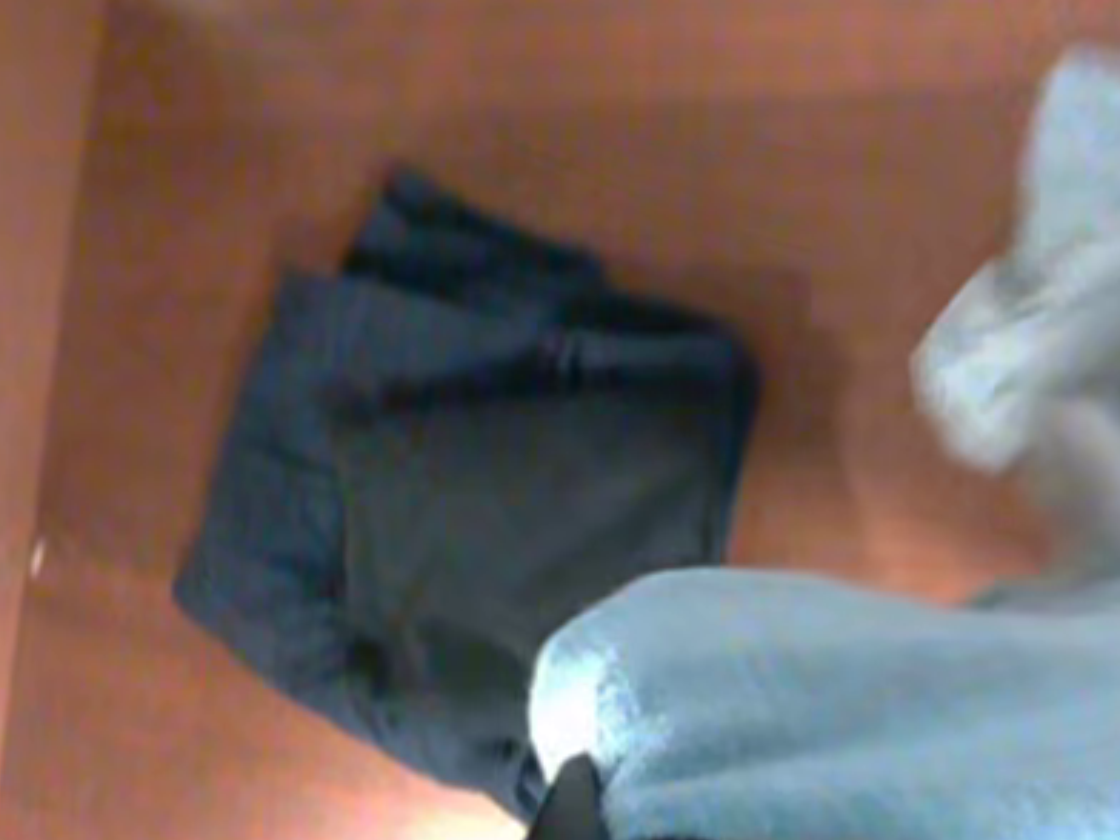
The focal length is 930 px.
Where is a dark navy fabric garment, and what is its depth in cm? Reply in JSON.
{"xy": [478, 467], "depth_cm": 39.4}
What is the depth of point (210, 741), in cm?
52.1
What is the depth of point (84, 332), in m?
0.581
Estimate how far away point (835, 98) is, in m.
0.427
